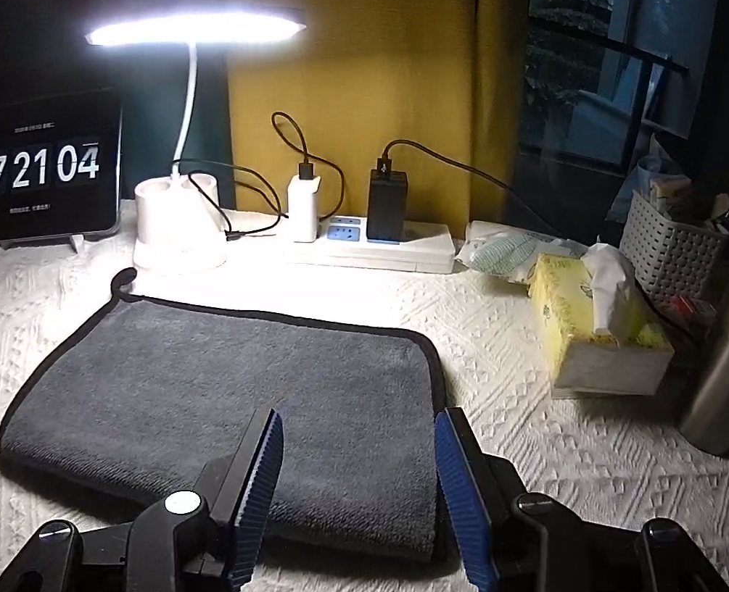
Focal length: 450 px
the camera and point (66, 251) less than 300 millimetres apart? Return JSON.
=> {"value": false}
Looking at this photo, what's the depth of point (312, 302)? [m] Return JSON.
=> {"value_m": 0.418}
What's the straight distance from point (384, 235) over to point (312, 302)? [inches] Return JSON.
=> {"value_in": 4.4}
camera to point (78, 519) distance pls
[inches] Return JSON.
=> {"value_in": 8.2}
